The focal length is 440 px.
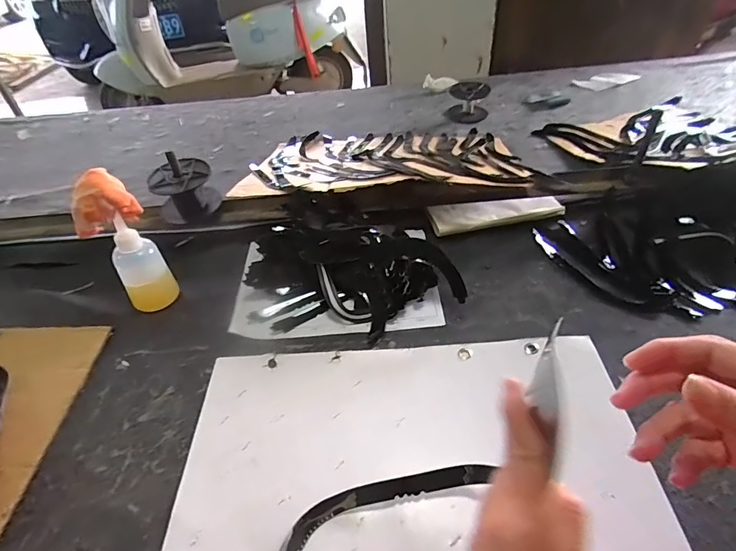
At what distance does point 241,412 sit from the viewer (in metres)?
0.50

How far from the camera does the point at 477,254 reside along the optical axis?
691 millimetres

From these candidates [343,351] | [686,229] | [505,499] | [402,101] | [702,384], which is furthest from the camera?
[402,101]

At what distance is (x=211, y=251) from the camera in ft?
2.48

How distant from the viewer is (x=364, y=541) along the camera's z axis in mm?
396

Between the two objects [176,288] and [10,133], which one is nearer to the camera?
[176,288]

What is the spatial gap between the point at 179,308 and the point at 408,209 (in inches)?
15.06

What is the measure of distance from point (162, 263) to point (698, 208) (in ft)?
2.68

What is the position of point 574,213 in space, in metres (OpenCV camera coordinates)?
(0.347, -0.104, 0.731)

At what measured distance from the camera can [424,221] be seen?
729 mm

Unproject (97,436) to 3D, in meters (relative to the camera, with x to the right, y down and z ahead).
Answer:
(-0.308, 0.183, 0.496)

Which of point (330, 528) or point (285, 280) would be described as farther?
point (285, 280)

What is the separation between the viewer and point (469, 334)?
0.56 m

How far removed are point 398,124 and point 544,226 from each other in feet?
1.59

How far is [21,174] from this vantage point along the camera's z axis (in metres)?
1.04

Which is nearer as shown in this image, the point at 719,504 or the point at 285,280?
the point at 719,504

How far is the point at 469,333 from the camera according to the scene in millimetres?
564

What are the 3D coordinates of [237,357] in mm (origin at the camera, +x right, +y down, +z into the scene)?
(-167, 105, 556)

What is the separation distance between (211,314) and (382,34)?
2.10 meters

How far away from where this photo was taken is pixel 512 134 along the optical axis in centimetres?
101.5

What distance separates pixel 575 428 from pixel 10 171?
4.296 ft

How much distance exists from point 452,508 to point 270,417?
8.57 inches

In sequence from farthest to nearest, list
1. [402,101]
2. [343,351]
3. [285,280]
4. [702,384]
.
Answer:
1. [402,101]
2. [285,280]
3. [343,351]
4. [702,384]
